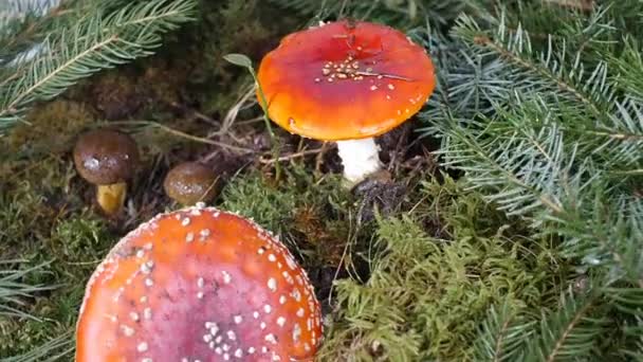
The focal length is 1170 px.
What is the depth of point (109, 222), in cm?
84.3
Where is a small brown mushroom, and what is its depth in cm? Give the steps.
Position in the image: (107, 165)
Opposite edges: (100, 129), (115, 213)
Apparent size = √((115 - 100)² + (213 - 129)²) = 85 px
Physical size ≈ 5.9 cm
Distance from the camera = focal length × physical size / apparent size = 1170 × 5.9 / 85 = 81.2 cm
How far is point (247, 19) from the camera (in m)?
0.860
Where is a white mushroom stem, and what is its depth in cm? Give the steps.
Position in the image: (359, 158)
Opposite edges: (356, 182), (361, 139)
Apparent size = √((361 - 356)² + (182 - 139)²) = 43 px
Physical size ≈ 2.9 cm
Distance from the camera = focal length × physical size / apparent size = 1170 × 2.9 / 43 = 78.9 cm
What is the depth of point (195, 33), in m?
0.859
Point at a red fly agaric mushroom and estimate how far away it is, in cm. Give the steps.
Position in the image: (347, 86)
Opposite edges: (260, 84), (432, 88)
Apparent size = √((432 - 260)² + (88 - 84)²) = 172 px
Physical size ≈ 10.5 cm
Distance from the camera = focal length × physical size / apparent size = 1170 × 10.5 / 172 = 71.4 cm
